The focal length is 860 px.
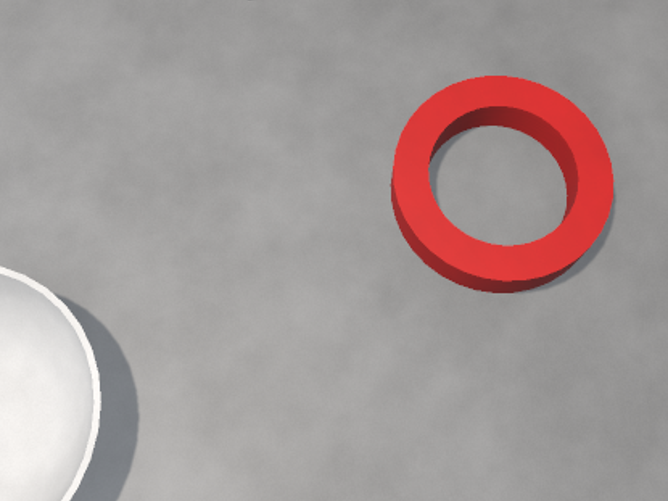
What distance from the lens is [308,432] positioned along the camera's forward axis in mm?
420

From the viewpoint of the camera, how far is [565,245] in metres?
0.42

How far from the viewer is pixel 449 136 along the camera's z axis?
1.507ft

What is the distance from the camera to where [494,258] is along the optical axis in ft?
1.37

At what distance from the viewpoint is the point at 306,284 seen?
1.447ft

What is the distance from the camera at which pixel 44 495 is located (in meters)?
0.40

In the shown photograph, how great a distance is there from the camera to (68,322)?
0.40m
